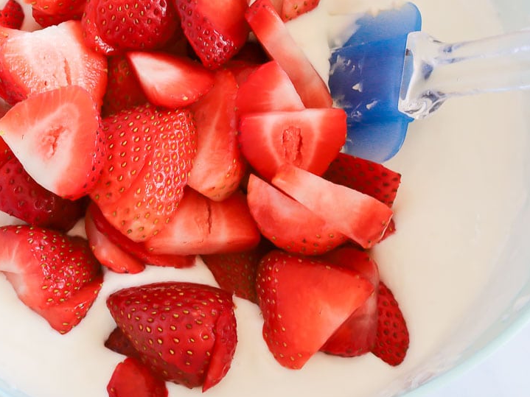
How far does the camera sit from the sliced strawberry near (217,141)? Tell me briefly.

Roughly 288 millimeters.

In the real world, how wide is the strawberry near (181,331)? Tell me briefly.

28 millimeters wide.

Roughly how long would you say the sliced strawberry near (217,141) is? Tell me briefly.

Probably 38 millimeters.

